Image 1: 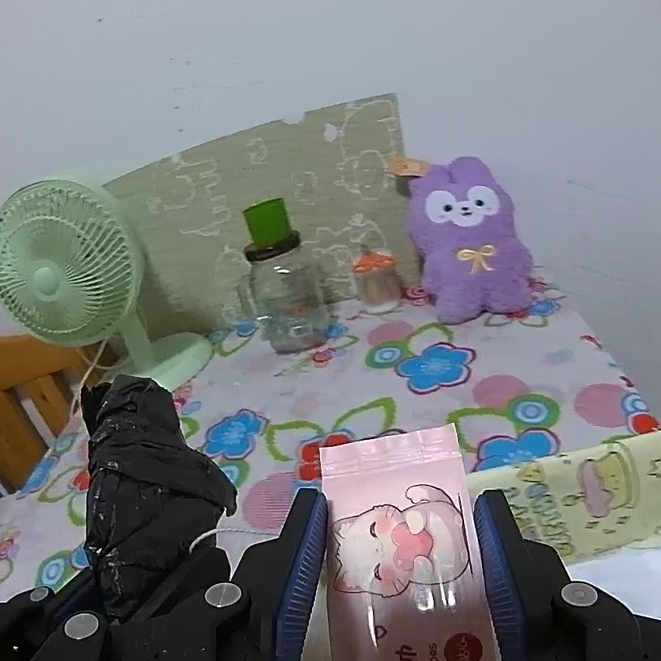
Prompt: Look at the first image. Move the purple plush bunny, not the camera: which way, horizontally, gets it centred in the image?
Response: Left

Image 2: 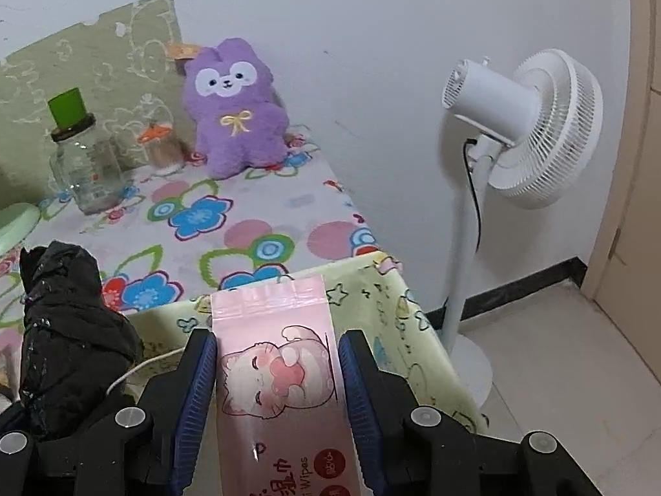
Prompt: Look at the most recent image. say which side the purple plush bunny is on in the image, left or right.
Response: Left

